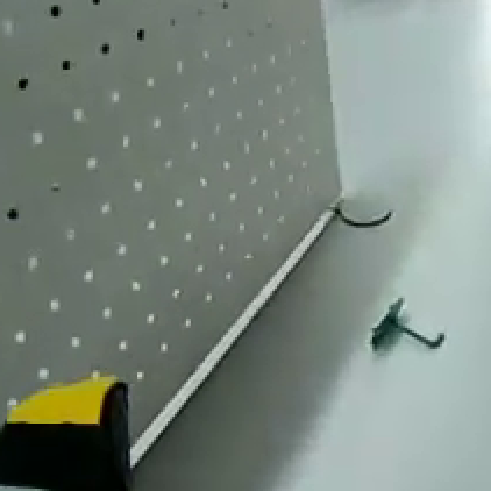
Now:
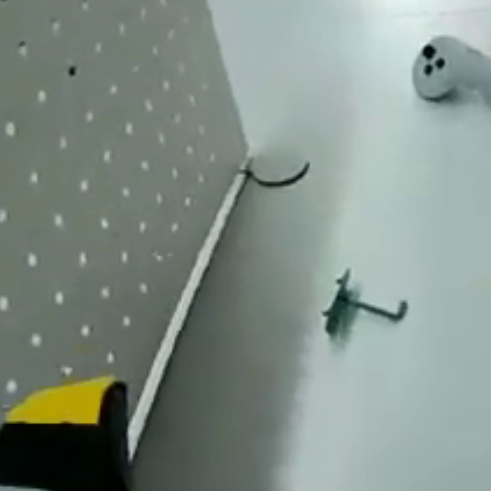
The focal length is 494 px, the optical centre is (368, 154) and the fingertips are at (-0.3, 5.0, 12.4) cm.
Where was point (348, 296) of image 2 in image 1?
[396, 320]
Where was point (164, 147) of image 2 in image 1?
[255, 184]
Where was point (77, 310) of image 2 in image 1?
[148, 301]
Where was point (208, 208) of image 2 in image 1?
[286, 241]
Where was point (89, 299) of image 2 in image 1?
[160, 295]
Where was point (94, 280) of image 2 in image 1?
[169, 280]
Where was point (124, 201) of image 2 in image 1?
[209, 223]
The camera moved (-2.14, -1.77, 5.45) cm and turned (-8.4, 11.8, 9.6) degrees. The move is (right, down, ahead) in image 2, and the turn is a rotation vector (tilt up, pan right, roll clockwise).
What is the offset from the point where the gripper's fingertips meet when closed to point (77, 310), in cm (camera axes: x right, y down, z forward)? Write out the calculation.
Same point in image 1: (148, 301)
Lens distortion: too large to triangulate
Depth by eye ≈ 20.4 cm
Right of the camera ≈ -14.3 cm
Down from the camera ≈ 7.7 cm
From the fingertips = (right, down, depth) - fingertips = (-14.3, 7.7, 20.4) - (-0.3, 5.0, 12.4) = (-14.0, 2.7, 8.0) cm
Between the fingers? no
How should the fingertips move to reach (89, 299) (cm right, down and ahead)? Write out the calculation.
Same point in image 1: (160, 295)
Lens distortion: too large to triangulate
Depth by eye ≈ 21.3 cm
Right of the camera ≈ -14.1 cm
Down from the camera ≈ 7.3 cm
From the fingertips = (right, down, depth) - fingertips = (-14.1, 7.3, 21.3) - (-0.3, 5.0, 12.4) = (-13.8, 2.3, 8.9) cm
Between the fingers? no
